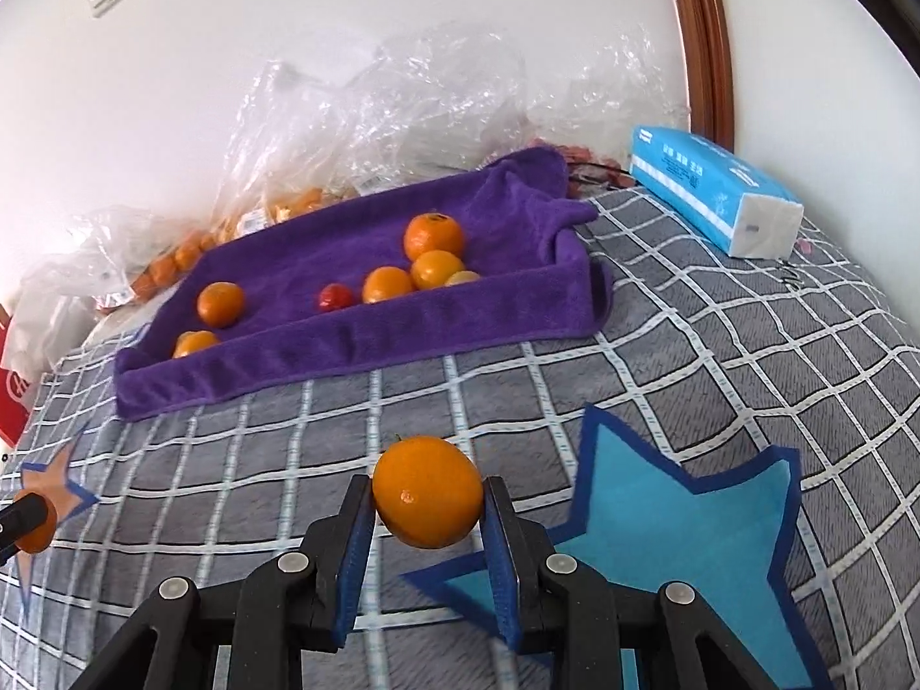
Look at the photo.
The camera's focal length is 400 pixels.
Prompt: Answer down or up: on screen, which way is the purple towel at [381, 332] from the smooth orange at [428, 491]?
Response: up

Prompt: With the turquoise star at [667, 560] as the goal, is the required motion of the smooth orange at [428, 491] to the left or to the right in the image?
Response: right

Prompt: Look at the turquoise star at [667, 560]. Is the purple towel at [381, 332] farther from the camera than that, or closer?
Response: farther

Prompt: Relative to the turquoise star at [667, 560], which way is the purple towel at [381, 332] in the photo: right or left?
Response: left

